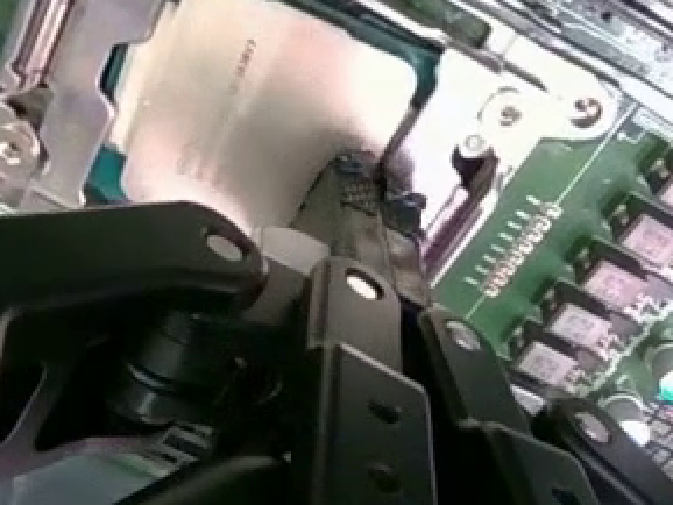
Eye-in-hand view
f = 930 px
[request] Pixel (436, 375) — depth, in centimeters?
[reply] Around 11.1 centimeters.
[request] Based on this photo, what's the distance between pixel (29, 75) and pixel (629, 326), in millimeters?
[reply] Around 116 millimeters.
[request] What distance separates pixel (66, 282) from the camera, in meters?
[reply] Around 0.090 meters.
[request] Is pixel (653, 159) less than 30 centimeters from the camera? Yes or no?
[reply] Yes.
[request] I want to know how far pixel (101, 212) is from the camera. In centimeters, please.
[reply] Around 10.3 centimeters.
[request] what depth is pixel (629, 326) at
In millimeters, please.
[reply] Around 175 millimeters.
